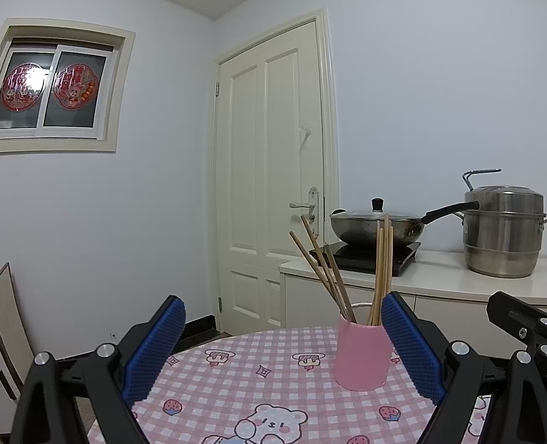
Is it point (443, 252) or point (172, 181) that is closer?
point (443, 252)

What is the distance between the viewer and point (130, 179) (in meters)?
1.351

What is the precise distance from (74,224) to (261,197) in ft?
3.542

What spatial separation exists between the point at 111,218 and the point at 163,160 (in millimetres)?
491

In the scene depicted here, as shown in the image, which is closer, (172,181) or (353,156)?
(353,156)

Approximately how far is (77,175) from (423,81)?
5.739ft

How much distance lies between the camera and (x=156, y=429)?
20.7 cm

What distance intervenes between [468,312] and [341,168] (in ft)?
2.764

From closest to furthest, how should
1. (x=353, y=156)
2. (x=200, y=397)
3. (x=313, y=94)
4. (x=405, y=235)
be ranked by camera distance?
1. (x=200, y=397)
2. (x=405, y=235)
3. (x=353, y=156)
4. (x=313, y=94)

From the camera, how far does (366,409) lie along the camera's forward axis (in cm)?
24.7

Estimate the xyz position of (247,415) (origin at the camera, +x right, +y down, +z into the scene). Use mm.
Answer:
(-34, 236, 251)

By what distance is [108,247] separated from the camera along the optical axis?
1.260 metres

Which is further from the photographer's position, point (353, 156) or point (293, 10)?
point (293, 10)

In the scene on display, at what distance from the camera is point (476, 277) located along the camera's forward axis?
1.650ft

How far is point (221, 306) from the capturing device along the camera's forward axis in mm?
1779

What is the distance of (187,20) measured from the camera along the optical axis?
57.93 inches

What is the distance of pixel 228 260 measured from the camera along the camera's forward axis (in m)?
1.675

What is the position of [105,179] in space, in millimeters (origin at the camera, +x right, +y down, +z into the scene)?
(-956, -242, 1237)

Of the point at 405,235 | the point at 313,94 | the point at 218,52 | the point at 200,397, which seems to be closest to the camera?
the point at 200,397

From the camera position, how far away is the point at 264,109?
140.2cm

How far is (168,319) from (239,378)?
309 mm

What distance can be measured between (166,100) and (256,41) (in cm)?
70.4

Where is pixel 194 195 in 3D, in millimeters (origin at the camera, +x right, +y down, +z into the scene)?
(-531, -179, 1697)
